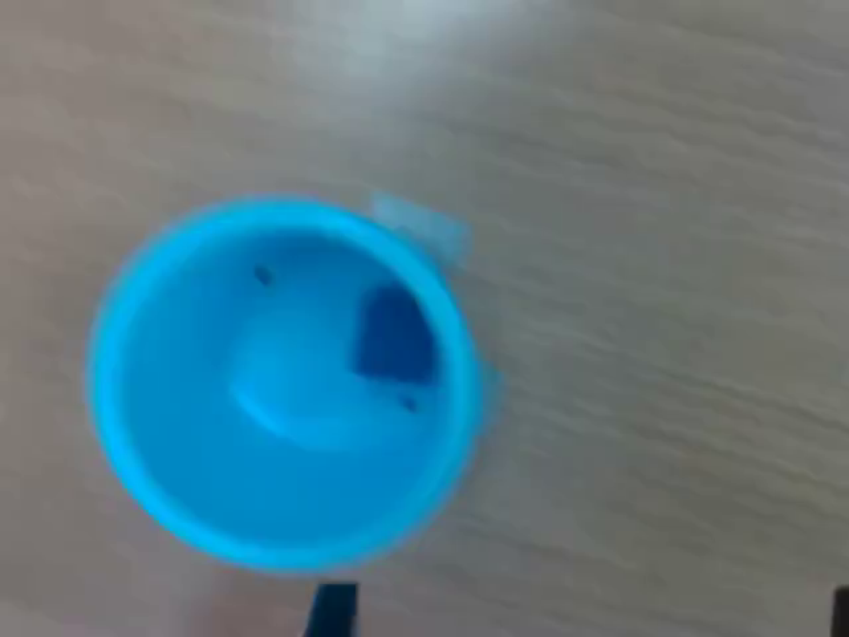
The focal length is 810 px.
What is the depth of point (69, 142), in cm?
27.5
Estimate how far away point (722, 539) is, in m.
0.278
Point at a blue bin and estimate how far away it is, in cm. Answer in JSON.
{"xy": [287, 374], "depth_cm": 28.0}
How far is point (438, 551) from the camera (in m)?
0.291
